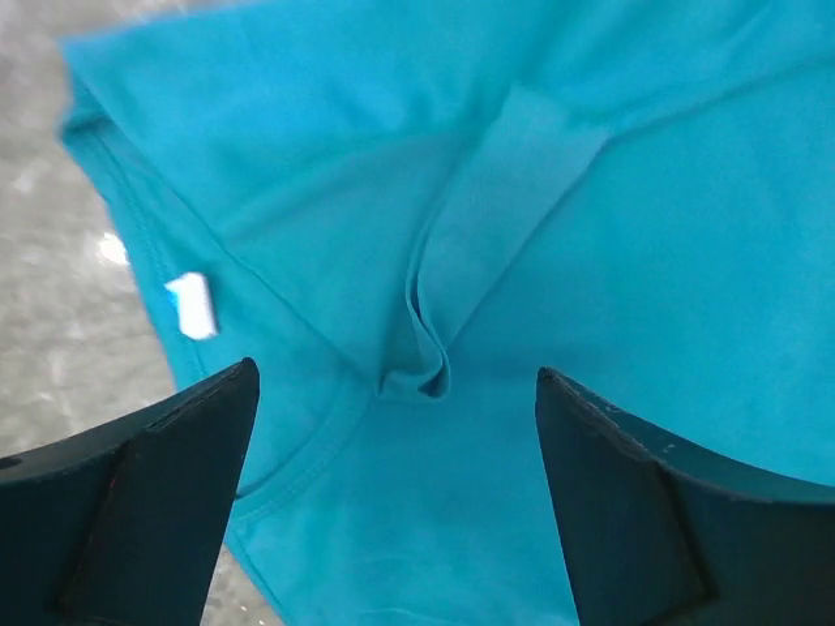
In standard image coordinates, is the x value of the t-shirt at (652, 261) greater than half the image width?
Yes.
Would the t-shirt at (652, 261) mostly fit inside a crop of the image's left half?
No.
